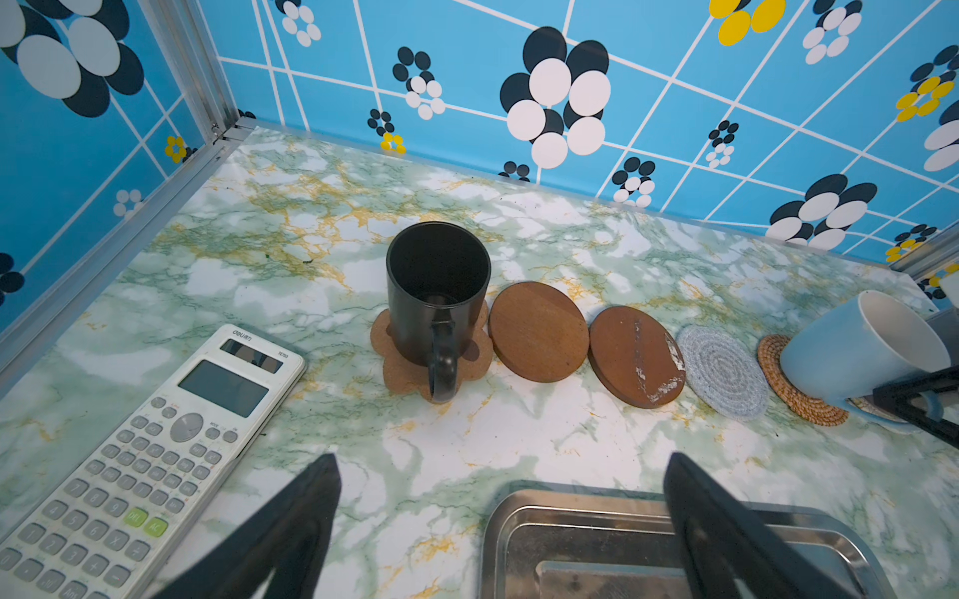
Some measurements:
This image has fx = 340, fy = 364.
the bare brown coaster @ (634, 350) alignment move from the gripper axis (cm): 14.8 right / 14.1 down
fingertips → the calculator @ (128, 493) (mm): 272
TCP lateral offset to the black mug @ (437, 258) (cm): 5.3 left
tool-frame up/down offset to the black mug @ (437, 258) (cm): 3.4 down
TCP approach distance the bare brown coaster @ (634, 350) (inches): 9.0
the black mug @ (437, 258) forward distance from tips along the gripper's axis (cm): 21.9
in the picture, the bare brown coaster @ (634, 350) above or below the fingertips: above
